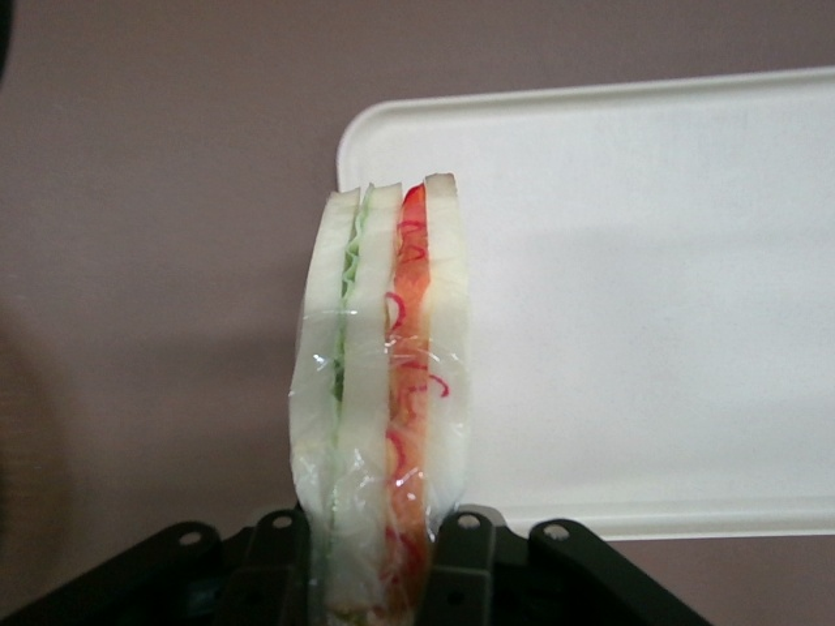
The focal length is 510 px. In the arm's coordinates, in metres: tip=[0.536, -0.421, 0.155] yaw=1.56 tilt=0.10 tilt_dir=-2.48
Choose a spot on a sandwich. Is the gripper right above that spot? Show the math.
Sandwich: at (382, 393)
Spot straight below the gripper: (383, 481)
Gap right in the image ≈ 0.005 m
Gap up in the image ≈ 0.036 m
Image right, in the arm's axes = (cos(yaw), sin(yaw)) = (cos(1.56), sin(1.56)) = (0.011, 1.000)
Image up, in the arm's axes = (-sin(yaw), cos(yaw)) = (-1.000, 0.011)
Move = gap right × image right + gap up × image up = 0.005 × (0.011, 1.000) + 0.036 × (-1.000, 0.011) = (-0.036, 0.005) m
New position = tip + move = (0.536, -0.421) + (-0.036, 0.005) = (0.500, -0.416) m
Length of the move = √((-0.036)² + 0.005²) = 0.036 m
Lined up (within 0.02 m)? 0.036 ≥ 0.02, so no
